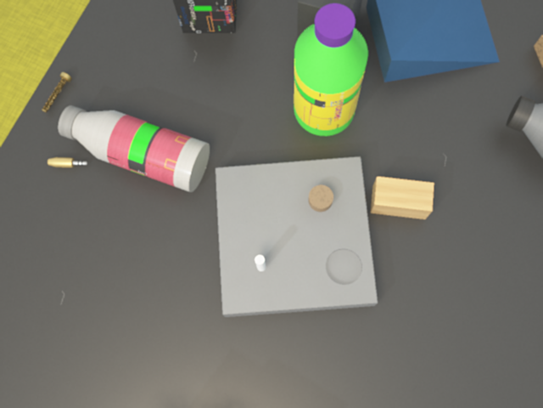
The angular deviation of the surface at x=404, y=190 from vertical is 90 deg.
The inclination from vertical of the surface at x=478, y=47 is 69 deg.
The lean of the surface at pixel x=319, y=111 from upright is 0 deg.
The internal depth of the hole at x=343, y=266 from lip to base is 0.3 cm.
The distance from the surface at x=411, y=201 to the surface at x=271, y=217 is 12.6 cm.
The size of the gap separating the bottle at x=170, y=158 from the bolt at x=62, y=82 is 3.2 cm.
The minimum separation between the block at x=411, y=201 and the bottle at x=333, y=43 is 6.3 cm.
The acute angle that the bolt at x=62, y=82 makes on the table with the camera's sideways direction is 63 deg.
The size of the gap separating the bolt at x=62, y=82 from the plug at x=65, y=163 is 4.9 cm.
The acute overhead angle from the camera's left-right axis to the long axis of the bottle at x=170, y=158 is 21 deg.
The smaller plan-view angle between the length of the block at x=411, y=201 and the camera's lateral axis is 7 deg.
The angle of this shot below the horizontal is 74 deg.
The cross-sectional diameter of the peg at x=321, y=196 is 2.2 cm.
